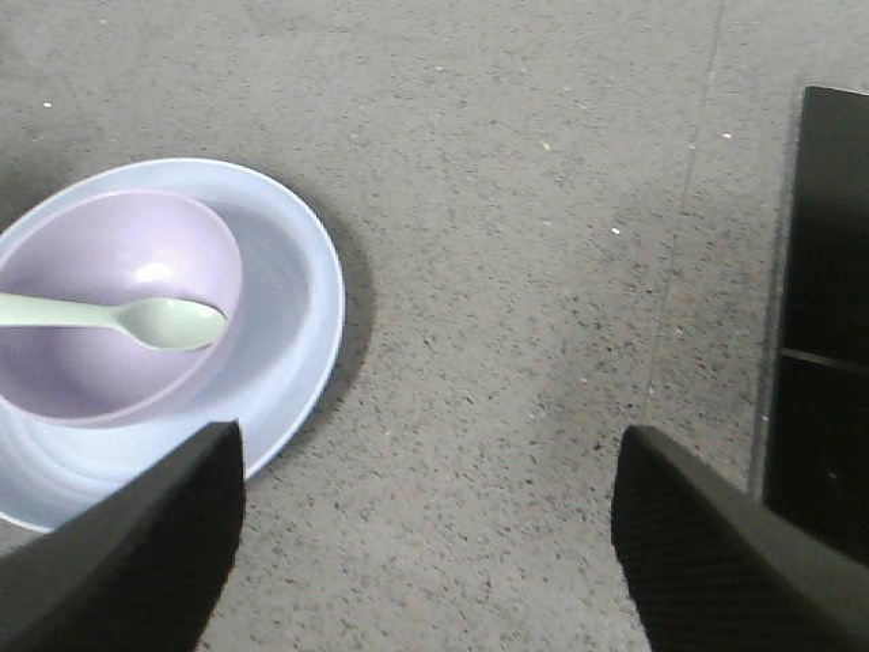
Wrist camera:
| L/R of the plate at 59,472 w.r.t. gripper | left |
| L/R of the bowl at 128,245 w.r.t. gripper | left |
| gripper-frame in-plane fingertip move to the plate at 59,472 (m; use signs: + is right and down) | [-0.190, 0.132] |
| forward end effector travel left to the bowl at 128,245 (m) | 0.273 |
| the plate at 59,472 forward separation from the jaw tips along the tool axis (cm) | 19.3 |
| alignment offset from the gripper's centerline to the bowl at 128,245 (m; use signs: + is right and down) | [-0.172, 0.035] |
